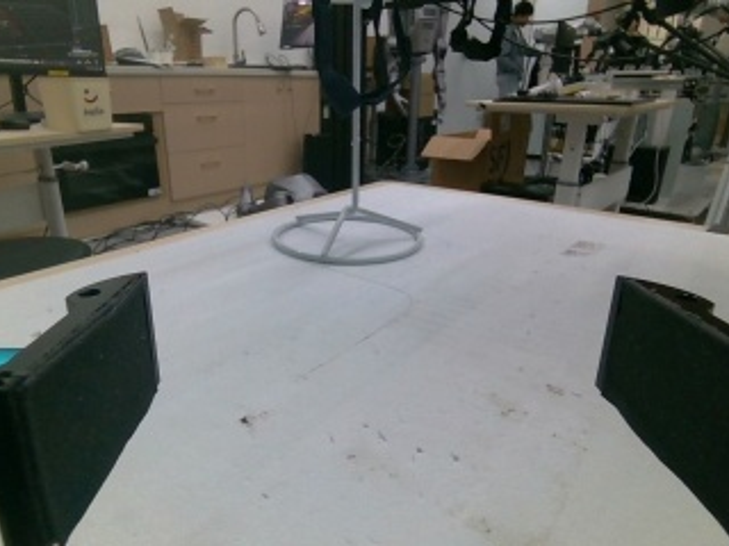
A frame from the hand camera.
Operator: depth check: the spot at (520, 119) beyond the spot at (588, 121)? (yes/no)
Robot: Yes
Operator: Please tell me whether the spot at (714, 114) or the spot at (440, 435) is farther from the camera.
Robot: The spot at (714, 114)
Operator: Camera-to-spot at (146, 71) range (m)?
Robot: ~2.55 m
